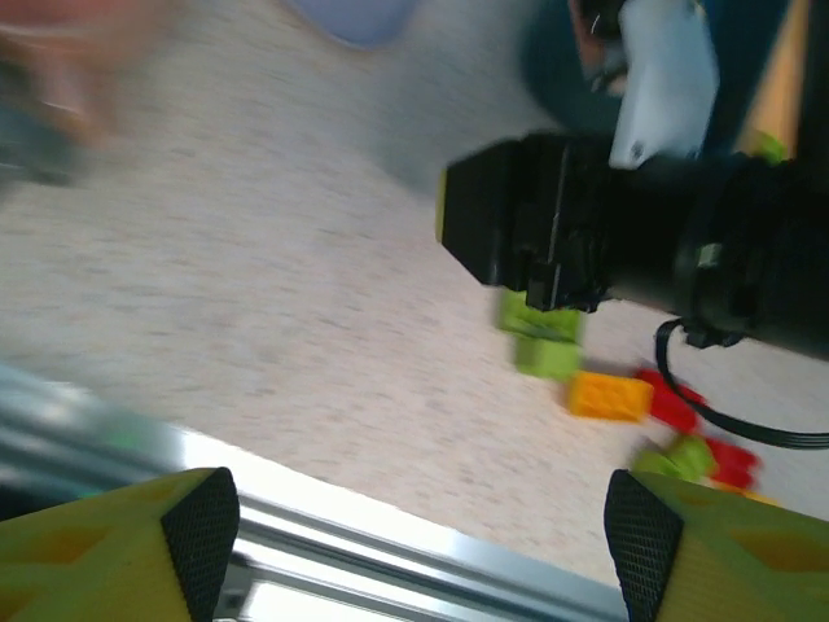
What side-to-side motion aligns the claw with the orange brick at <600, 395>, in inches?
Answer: Roughly 4.9 in to the right for the orange brick at <600, 395>.
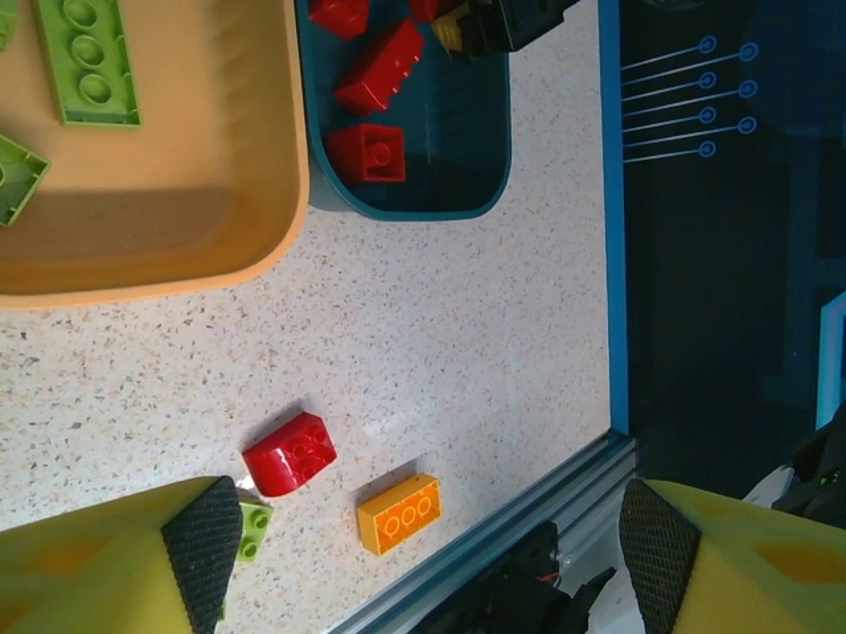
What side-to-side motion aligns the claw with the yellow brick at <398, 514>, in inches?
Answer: Roughly 0.9 in to the left for the yellow brick at <398, 514>.
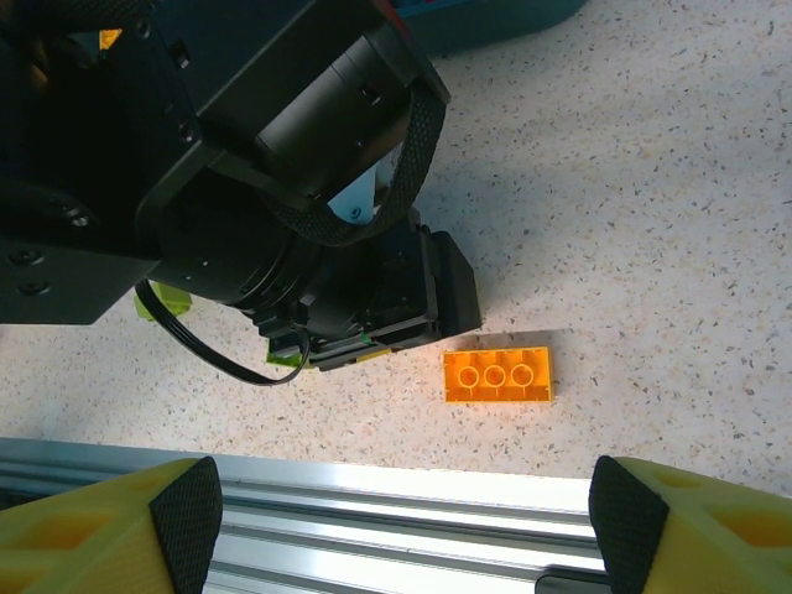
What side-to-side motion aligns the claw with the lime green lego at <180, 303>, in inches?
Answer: Roughly 7.5 in to the left for the lime green lego at <180, 303>.
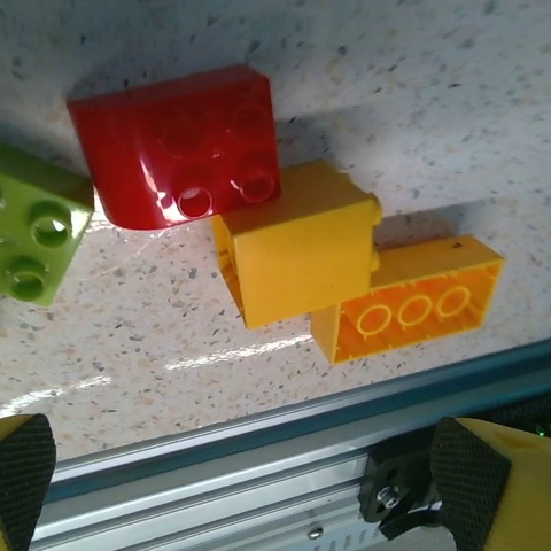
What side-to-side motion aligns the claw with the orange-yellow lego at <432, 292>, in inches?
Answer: Roughly 2.6 in to the right for the orange-yellow lego at <432, 292>.
